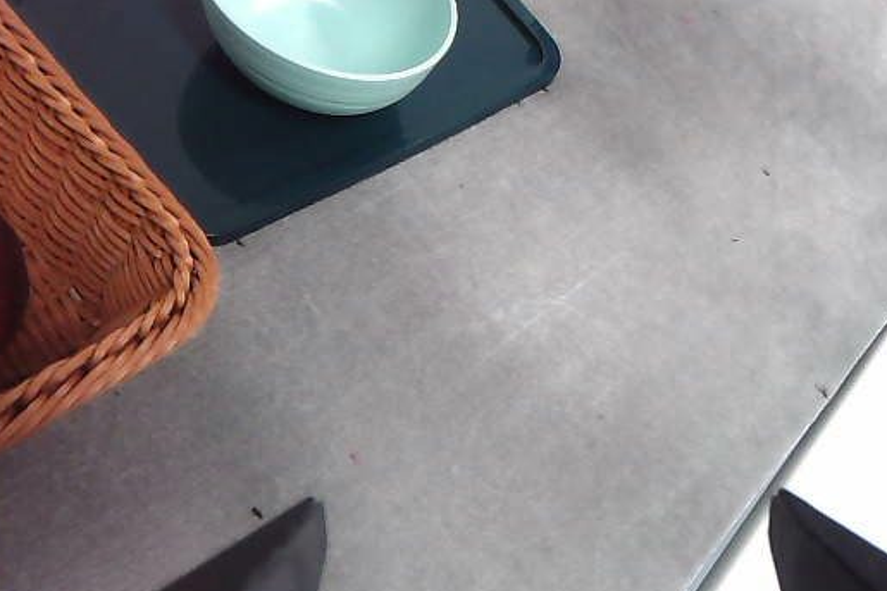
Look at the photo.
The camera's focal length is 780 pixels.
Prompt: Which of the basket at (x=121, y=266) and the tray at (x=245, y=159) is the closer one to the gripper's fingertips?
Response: The basket

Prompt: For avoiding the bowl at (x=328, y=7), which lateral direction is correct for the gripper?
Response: Right

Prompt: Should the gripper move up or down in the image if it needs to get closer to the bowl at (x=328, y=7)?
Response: Up

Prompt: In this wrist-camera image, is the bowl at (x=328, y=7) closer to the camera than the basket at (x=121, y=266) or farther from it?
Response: Farther

